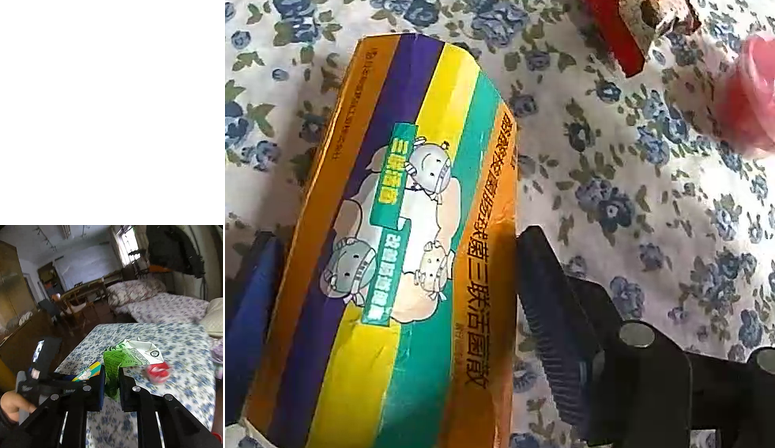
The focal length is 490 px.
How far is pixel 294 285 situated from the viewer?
96 millimetres

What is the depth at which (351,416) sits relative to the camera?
3.31 inches

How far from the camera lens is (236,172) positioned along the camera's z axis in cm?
12.5

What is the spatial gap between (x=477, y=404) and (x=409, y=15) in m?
0.13

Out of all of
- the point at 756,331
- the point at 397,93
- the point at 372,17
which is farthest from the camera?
the point at 756,331

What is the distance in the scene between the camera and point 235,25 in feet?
0.44

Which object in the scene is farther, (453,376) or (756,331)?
(756,331)

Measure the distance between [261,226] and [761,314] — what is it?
190 millimetres

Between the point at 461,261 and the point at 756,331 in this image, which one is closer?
the point at 461,261

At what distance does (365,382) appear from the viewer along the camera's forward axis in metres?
0.09

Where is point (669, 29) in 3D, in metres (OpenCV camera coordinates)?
(0.073, -0.075, 0.180)

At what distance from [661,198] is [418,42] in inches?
4.23

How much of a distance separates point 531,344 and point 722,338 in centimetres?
8.1

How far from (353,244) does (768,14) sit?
27.4 cm

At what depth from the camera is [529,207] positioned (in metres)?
0.15

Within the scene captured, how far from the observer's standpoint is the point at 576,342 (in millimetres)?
87

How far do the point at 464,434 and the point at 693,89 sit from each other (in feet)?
0.56

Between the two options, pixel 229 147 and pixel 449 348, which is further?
pixel 229 147

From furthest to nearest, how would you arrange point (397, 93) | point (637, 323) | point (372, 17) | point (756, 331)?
point (756, 331) > point (372, 17) > point (397, 93) > point (637, 323)

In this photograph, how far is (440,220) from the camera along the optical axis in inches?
4.06

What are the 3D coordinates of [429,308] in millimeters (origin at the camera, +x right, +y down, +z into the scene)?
(-14, 17, 97)

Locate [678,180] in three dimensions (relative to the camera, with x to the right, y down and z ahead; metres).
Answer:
(0.070, -0.014, 0.181)

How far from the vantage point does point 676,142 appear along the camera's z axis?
186 mm
